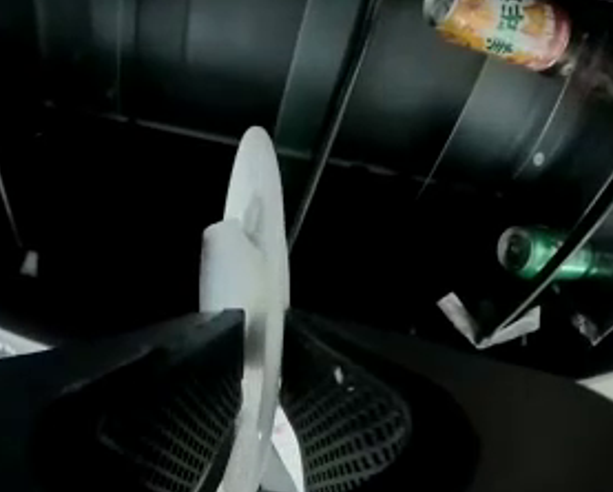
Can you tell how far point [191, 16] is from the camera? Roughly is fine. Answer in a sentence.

It's 0.27 meters away.

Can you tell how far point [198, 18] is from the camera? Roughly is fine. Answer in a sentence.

It's 0.27 meters away.

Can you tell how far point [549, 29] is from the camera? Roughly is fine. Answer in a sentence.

It's 0.19 meters away.

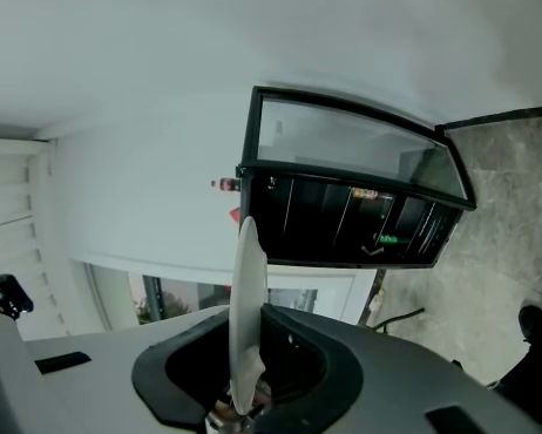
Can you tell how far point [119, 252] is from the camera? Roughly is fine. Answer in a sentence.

It's 0.92 meters away.

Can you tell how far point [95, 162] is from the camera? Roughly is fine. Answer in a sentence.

It's 0.77 meters away.

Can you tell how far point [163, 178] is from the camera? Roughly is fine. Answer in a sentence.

It's 0.81 meters away.

